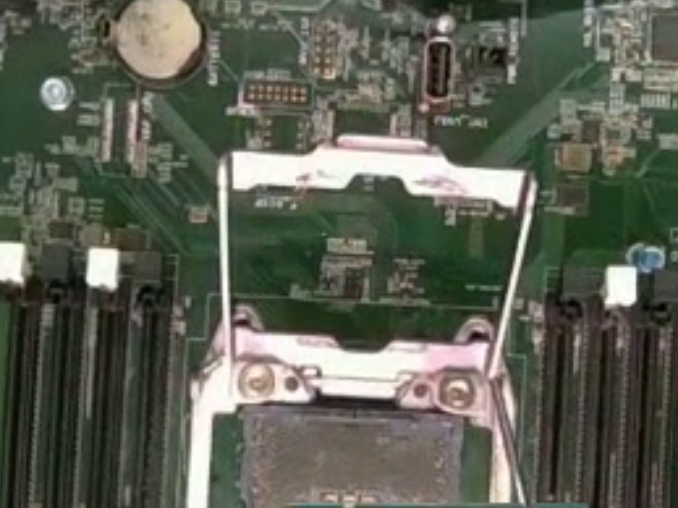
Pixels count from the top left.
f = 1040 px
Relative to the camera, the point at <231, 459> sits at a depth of 24.3 cm.
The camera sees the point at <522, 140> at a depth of 24.6 cm.
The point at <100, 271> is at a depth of 22.8 cm.
